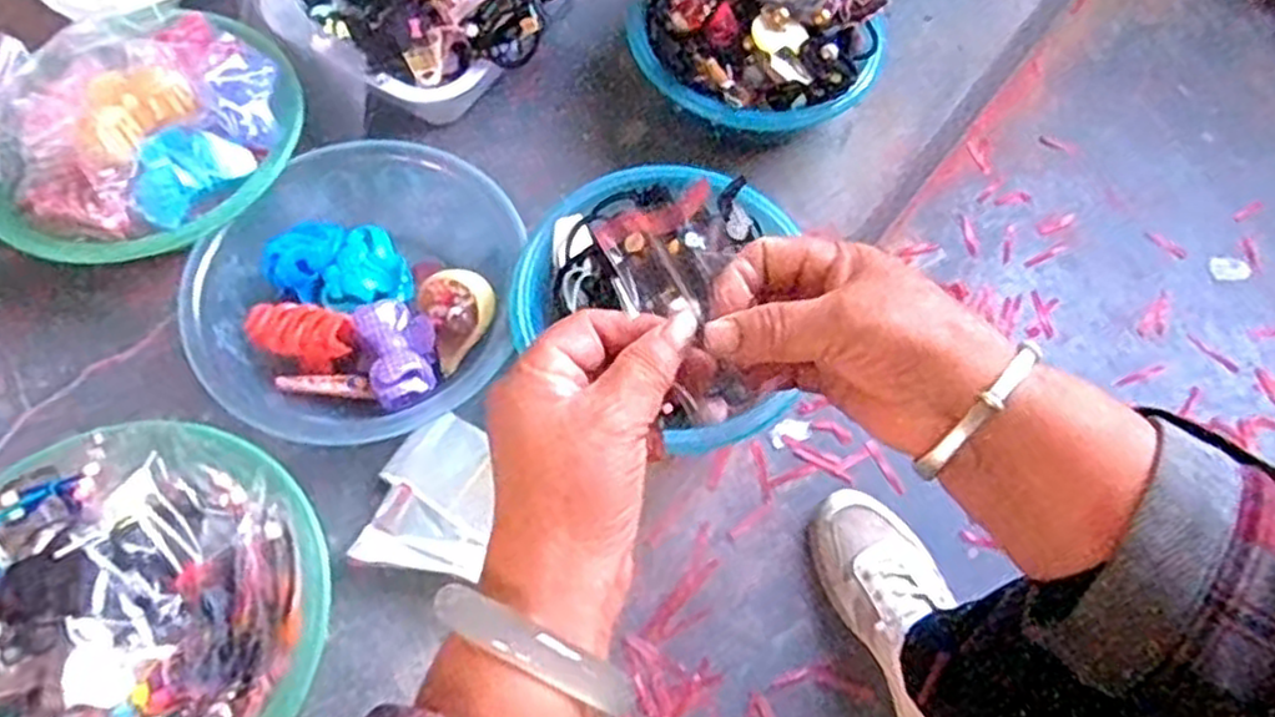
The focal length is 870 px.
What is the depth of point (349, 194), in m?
0.627
